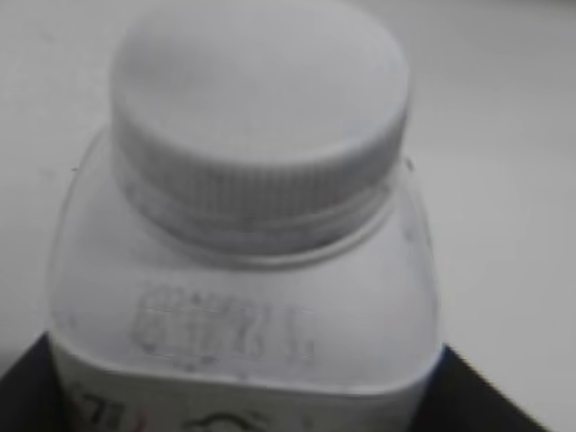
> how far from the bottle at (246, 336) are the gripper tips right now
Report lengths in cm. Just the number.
3.7
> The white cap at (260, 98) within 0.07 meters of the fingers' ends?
yes
